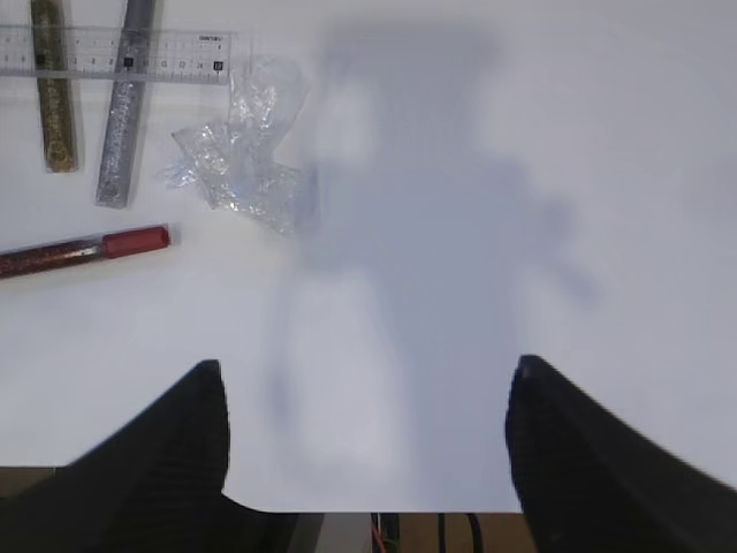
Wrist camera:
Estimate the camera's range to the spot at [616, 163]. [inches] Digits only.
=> 12.6
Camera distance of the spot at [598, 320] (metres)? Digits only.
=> 0.316
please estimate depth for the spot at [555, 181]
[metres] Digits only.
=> 0.320
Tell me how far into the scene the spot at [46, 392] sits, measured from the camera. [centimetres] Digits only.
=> 32.4
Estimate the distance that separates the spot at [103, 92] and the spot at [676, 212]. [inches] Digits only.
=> 13.2
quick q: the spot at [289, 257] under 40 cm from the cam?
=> yes
